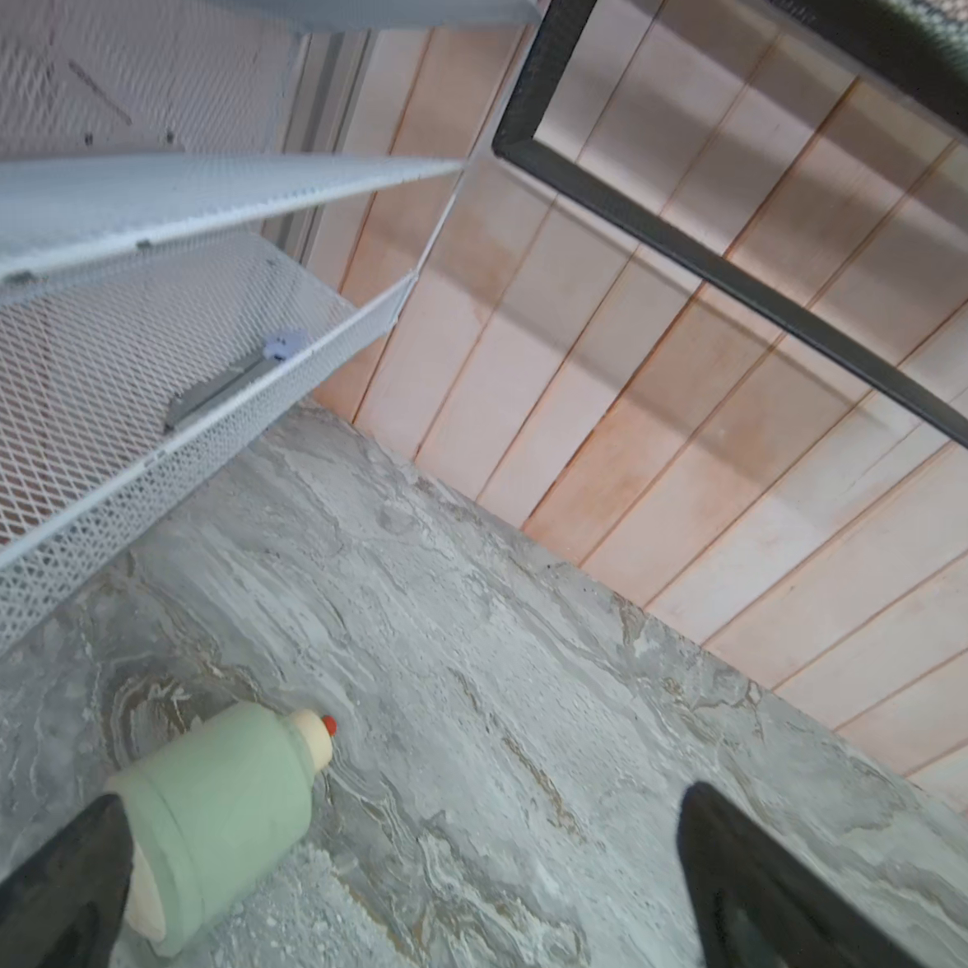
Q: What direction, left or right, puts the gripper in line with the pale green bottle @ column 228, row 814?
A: Left
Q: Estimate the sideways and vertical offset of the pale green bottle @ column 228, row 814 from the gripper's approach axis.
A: Left: 5.7 centimeters and down: 8.4 centimeters
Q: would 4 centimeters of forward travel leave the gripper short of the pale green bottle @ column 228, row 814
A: Yes
